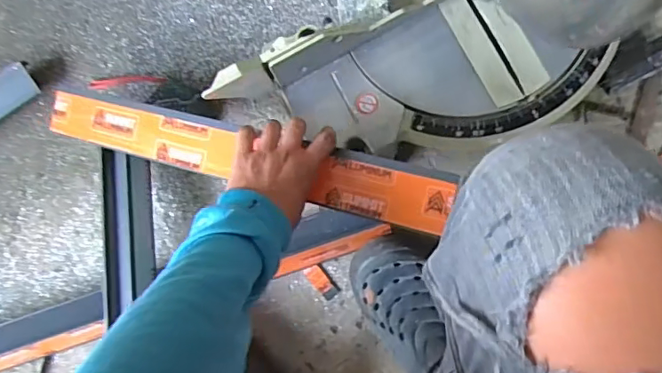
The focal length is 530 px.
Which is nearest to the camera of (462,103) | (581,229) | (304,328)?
(581,229)

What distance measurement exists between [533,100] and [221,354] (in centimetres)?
42.1

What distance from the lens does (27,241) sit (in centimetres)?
69.6

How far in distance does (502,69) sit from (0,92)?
2.040 feet

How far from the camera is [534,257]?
22.1 cm

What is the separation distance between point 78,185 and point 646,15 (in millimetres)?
652

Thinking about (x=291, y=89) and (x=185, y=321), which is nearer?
(x=185, y=321)

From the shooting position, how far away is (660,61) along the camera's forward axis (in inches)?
24.00

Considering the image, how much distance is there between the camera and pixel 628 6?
31.8cm

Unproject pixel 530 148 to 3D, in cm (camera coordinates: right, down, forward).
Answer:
(9.2, -1.7, 24.6)

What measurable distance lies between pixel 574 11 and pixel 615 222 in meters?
0.216

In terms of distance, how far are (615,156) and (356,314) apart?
18.67 inches

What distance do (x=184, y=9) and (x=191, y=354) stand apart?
535mm

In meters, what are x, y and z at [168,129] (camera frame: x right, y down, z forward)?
(-0.180, -0.063, 0.573)

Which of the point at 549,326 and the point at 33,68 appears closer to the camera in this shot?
the point at 549,326

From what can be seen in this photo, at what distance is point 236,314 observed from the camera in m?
0.378

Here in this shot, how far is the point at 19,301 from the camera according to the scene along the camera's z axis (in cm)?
70.1

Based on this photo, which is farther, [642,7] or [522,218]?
[642,7]

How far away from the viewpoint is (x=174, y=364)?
0.290 m

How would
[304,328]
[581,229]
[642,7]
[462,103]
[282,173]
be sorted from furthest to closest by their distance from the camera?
[304,328]
[462,103]
[282,173]
[642,7]
[581,229]

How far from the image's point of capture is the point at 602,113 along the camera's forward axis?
641mm

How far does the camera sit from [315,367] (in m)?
0.653

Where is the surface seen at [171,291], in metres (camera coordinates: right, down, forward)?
(-0.104, 0.068, 0.336)
